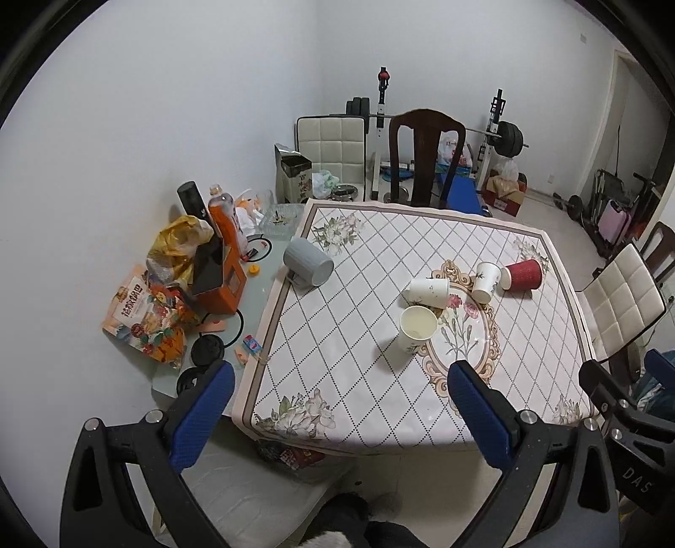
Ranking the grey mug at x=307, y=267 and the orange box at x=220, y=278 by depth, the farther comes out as the grey mug.
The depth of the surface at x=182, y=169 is 55 centimetres.
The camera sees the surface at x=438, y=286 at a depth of 54 centimetres.
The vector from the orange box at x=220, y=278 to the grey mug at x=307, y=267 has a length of 20 centimetres.
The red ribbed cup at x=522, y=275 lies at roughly 55 centimetres from the camera.
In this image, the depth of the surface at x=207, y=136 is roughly 61 centimetres.
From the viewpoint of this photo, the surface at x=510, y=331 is 53 centimetres away.
